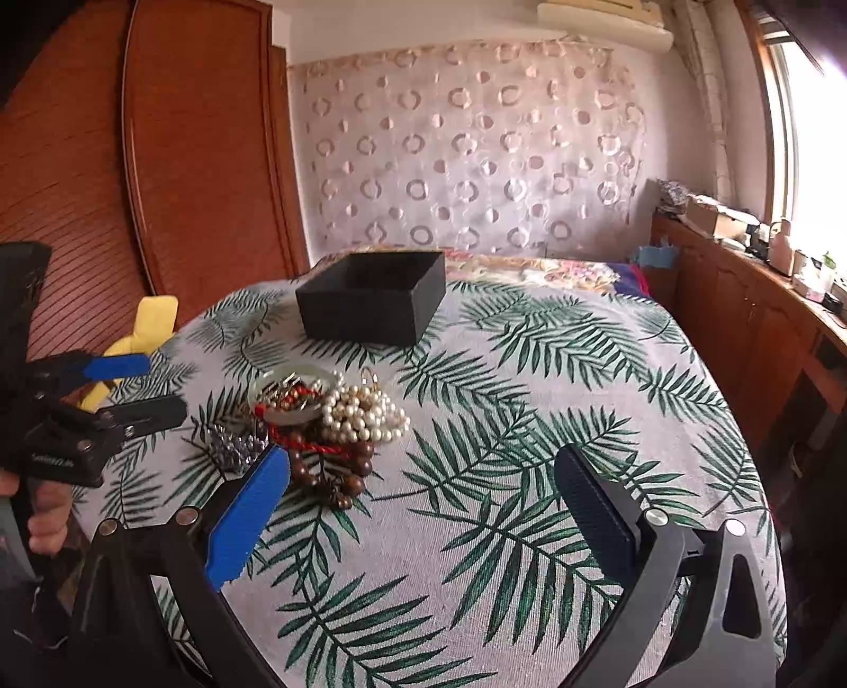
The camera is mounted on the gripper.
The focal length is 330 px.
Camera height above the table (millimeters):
167
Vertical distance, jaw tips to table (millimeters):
63
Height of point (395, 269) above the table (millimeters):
34
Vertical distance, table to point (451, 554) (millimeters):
0
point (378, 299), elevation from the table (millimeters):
49
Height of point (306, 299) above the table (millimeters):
48
